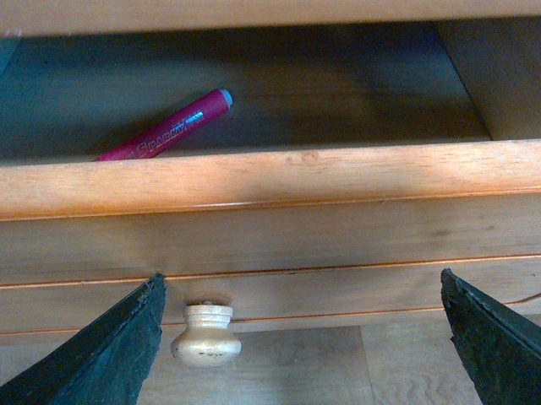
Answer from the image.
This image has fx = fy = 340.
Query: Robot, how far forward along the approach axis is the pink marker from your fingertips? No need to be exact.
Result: Approximately 5 inches.
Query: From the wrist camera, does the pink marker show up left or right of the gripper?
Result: Left, judging by the image.
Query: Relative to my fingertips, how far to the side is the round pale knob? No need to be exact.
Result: 1 inch left, approximately.
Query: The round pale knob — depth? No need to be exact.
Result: It's roughly 4 inches from the lens.
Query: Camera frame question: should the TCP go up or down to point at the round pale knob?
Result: In the picture, down.
